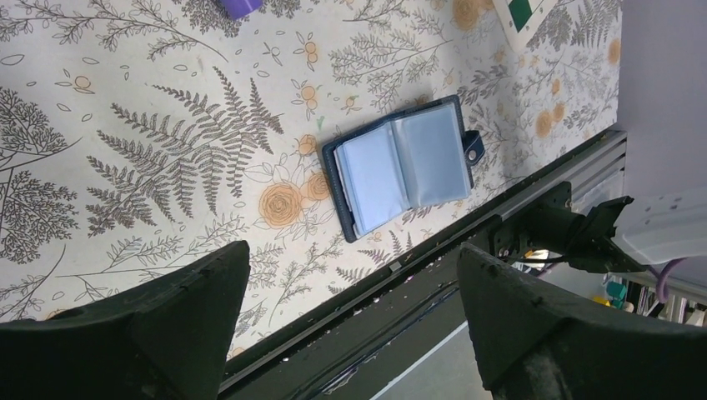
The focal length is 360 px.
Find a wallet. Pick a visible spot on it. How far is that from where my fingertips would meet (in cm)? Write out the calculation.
Where the fingertips would meet: at (349, 249), depth ≈ 14.9 cm
Wallet: at (398, 164), depth ≈ 36.5 cm
Ahead = object depth - fingertip depth = 36.5 - 14.9 = 21.6 cm
Right of the fingertips ≈ 4.7 cm
Down from the fingertips ≈ -5.9 cm
Straight-line distance = sqrt(ahead^2 + right^2 + down^2) = sqrt(21.6^2 + 4.7^2 + (-5.9)^2) = 22.9 cm
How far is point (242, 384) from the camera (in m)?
0.328
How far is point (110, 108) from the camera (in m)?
0.232
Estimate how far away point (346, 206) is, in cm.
34.3
